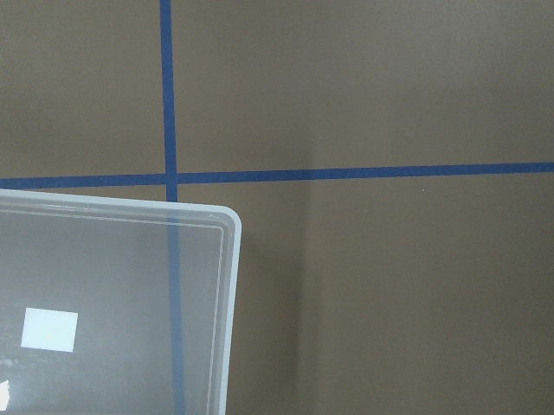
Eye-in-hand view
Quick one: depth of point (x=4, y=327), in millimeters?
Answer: Approximately 352 mm
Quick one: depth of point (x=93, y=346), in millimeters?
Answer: Approximately 358 mm
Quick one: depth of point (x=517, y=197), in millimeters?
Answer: Approximately 400 mm
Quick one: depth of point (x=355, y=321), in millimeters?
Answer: Approximately 382 mm
